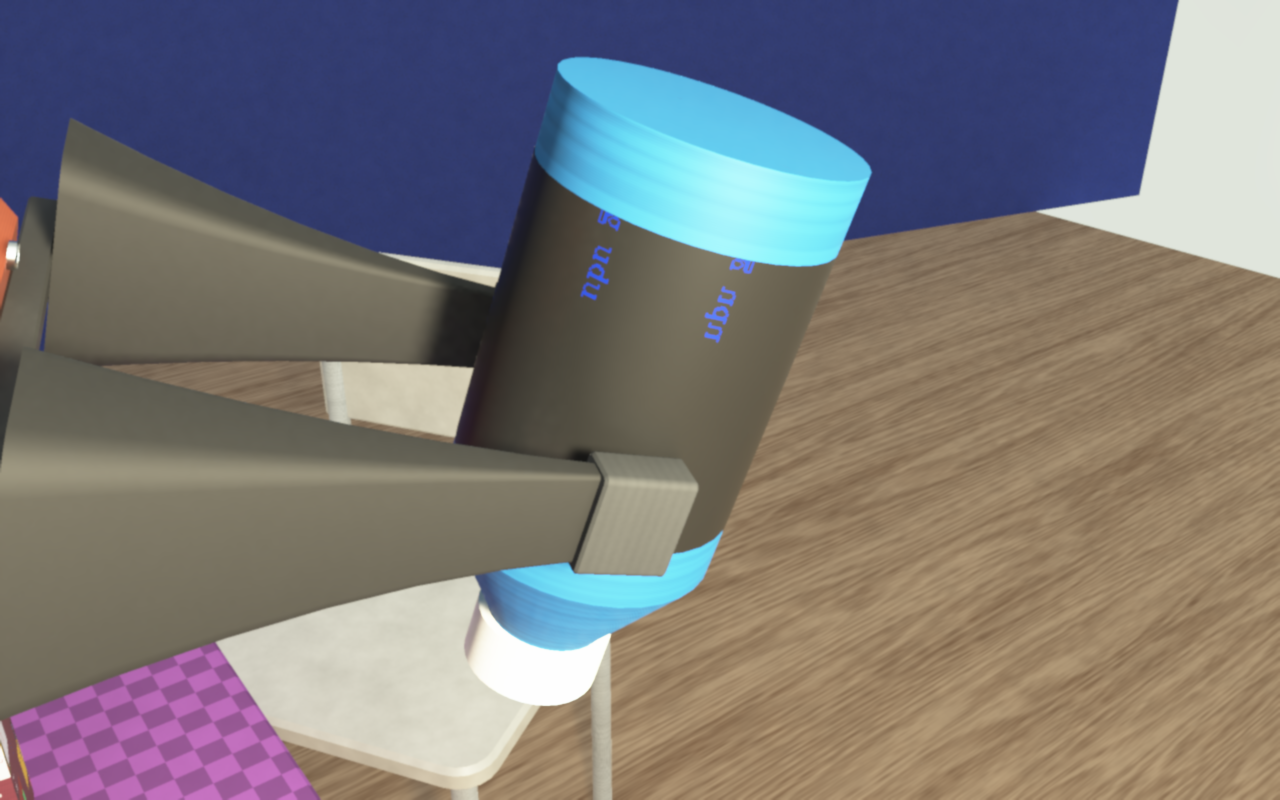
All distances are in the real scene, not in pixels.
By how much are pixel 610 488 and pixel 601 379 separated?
0.75 inches

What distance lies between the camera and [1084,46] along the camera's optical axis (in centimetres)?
428.2

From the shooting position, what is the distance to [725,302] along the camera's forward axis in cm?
18.4

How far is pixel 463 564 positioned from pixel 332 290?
0.242 ft

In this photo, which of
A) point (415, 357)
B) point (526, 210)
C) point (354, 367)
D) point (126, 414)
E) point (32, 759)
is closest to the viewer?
point (126, 414)

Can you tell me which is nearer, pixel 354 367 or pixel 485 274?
pixel 485 274

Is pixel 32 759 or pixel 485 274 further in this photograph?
pixel 485 274

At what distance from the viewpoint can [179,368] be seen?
314.1 cm

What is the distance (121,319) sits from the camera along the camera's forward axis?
213mm

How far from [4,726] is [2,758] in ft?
0.103

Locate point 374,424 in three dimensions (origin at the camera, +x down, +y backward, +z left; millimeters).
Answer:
(62, -2842, 669)

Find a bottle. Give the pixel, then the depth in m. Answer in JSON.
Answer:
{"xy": [644, 328], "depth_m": 0.185}

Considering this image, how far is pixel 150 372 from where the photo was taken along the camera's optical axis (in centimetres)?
311.6

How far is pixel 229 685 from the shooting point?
603mm

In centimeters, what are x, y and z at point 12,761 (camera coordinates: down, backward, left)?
(15.4, -48.1, 26.8)

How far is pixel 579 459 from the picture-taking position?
19.6 centimetres

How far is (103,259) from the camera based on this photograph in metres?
0.206

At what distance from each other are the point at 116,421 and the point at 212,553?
22 millimetres
